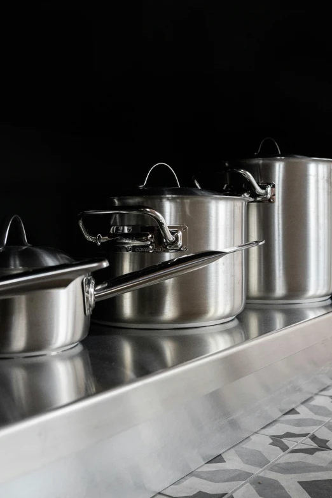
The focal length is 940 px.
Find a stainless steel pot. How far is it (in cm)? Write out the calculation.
Position in the image: (164, 241)
Edges: (109, 199), (239, 312)
Size in the image = √((239 − 109)² + (312 − 199)²) = 172 px
Real size ≈ 25.3 cm
Distance from the camera = focal length × real size / size in the image = 940 × 25.3 / 172 = 138.3 cm
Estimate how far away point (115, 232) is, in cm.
138.2
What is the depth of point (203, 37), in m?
1.681
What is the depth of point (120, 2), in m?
1.520
